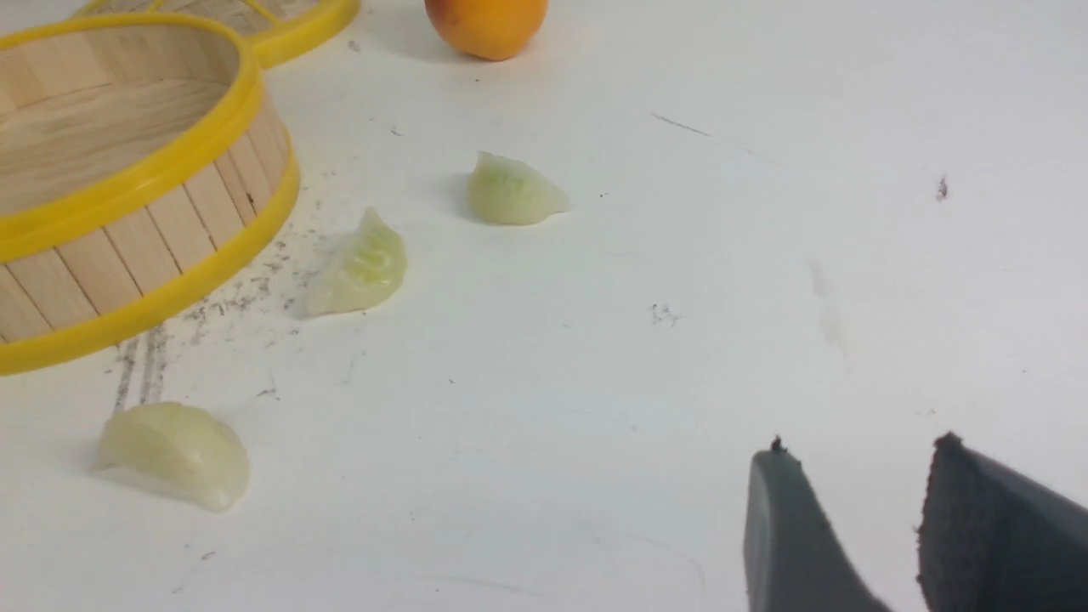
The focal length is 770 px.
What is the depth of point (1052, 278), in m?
0.309
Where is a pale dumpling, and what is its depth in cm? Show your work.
Position in the image: (515, 198)
Endpoints: (468, 182), (568, 208)
Size in the image = √((568 - 468)² + (208 - 182)²) = 103 px
Physical size ≈ 5.0 cm
Depth = focal length · physical size / size in the image = 770 · 5.0 / 103 = 37.4 cm
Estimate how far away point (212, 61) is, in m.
0.431
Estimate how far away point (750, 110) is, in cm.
42.3
